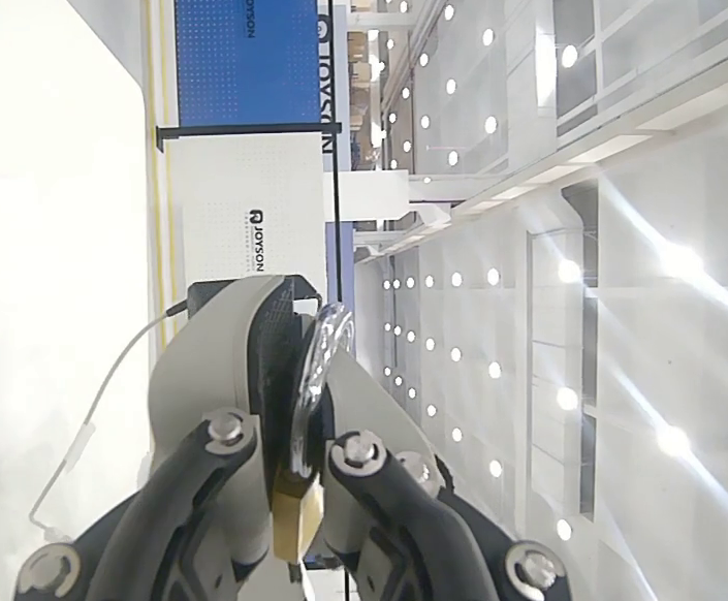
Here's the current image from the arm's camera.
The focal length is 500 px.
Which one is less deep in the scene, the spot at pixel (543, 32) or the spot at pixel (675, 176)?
spot at pixel (675, 176)

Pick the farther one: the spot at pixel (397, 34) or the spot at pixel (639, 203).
spot at pixel (397, 34)

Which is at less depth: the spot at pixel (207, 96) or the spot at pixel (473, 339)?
spot at pixel (207, 96)

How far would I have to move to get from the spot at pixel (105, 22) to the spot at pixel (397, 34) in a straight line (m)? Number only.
6.34

